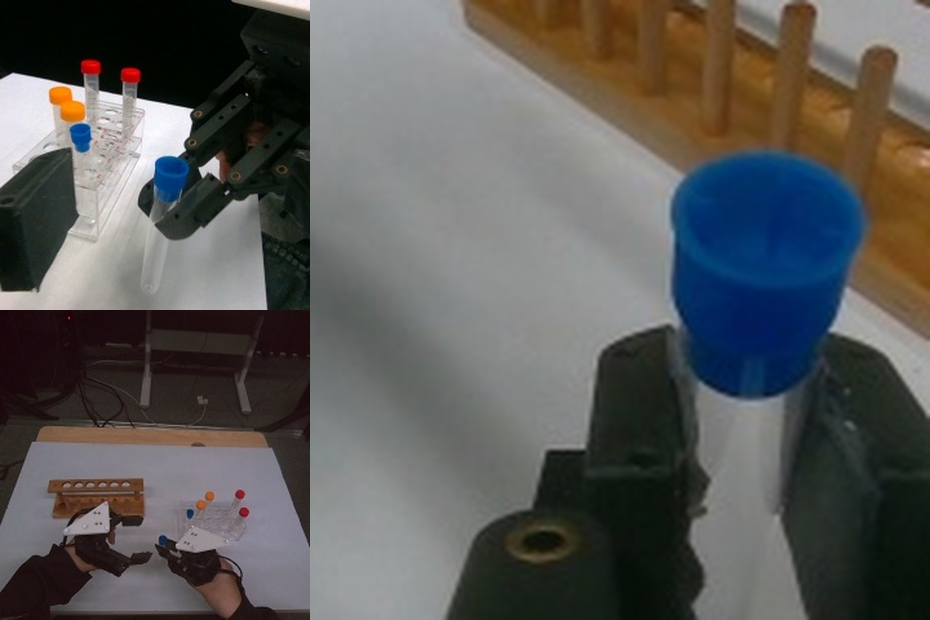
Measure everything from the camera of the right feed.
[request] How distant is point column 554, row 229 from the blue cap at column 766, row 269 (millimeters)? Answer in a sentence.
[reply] The distance separating the blue cap at column 766, row 269 and point column 554, row 229 is roughly 243 millimeters.
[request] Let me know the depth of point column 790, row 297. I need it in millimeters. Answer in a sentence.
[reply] Point column 790, row 297 is at a depth of 61 millimeters.
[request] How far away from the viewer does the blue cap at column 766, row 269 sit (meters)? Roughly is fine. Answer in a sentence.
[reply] From where the picture was taken, the blue cap at column 766, row 269 is about 0.06 meters away.
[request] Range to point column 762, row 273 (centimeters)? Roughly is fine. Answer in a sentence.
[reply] Seen from the camera, point column 762, row 273 lies at a depth of 6 centimeters.
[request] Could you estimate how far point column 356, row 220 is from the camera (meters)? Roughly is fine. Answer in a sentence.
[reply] Point column 356, row 220 appears at a camera distance of 0.30 meters.
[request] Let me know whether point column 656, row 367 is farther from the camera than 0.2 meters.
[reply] no
